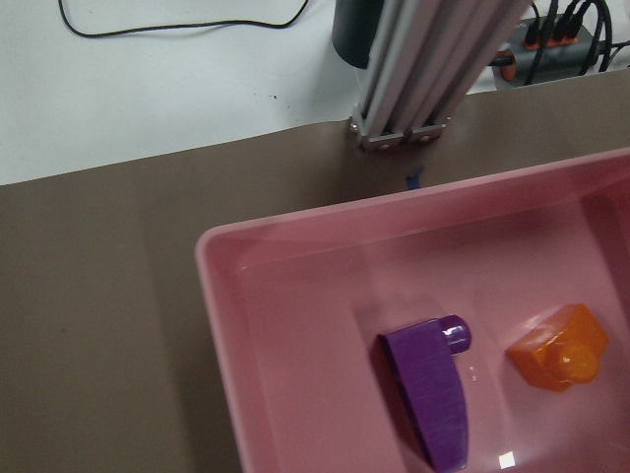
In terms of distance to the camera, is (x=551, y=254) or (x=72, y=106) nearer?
(x=551, y=254)

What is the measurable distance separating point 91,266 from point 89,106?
212 millimetres

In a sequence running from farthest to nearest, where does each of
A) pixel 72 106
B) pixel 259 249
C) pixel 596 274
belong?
pixel 72 106
pixel 596 274
pixel 259 249

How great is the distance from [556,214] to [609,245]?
5.1cm

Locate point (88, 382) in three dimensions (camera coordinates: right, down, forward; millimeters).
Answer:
(-164, 103, 329)

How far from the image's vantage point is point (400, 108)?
348mm

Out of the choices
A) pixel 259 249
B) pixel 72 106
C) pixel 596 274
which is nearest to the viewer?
pixel 259 249

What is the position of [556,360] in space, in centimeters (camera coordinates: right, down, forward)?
(17.6, 8.8, 33.3)

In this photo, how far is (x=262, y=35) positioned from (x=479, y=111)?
258 millimetres

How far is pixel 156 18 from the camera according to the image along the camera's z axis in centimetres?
50.5

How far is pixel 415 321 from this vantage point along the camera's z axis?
13.88 inches

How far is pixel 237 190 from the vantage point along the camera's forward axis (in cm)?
36.1

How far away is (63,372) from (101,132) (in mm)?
248

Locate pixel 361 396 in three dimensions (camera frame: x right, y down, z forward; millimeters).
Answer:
(34, 117, 341)

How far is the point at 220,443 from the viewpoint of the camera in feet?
1.079

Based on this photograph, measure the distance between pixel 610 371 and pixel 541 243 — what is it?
0.366 ft

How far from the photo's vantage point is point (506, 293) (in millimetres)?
363

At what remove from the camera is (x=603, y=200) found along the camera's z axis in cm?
38.5

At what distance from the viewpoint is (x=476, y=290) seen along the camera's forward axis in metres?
0.361

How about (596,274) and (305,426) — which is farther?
(596,274)

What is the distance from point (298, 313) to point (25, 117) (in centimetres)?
35.5

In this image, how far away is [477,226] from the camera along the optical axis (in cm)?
37.2

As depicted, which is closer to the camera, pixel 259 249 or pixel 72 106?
pixel 259 249
